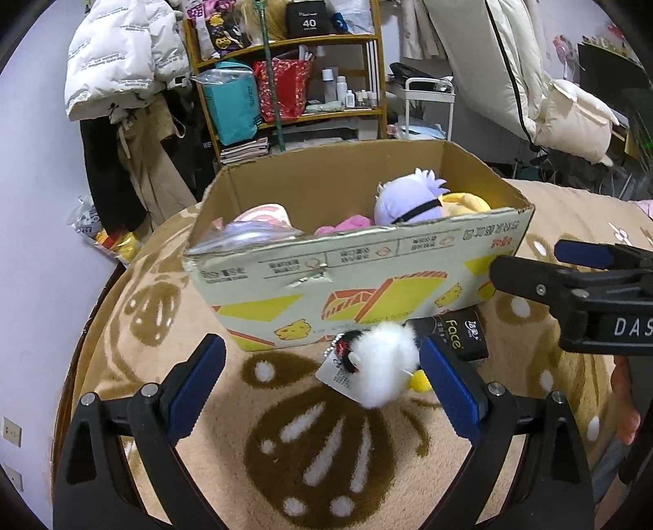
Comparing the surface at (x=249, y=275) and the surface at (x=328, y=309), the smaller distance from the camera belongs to the surface at (x=249, y=275).
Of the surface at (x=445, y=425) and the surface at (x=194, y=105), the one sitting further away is the surface at (x=194, y=105).
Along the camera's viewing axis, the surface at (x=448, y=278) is 6.6 inches out.
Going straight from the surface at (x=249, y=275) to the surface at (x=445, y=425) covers 7.0 inches.
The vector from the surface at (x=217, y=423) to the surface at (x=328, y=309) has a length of 5.2 inches.
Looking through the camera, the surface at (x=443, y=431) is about 5.6 inches away.
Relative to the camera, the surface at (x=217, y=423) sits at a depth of 6.3 inches.
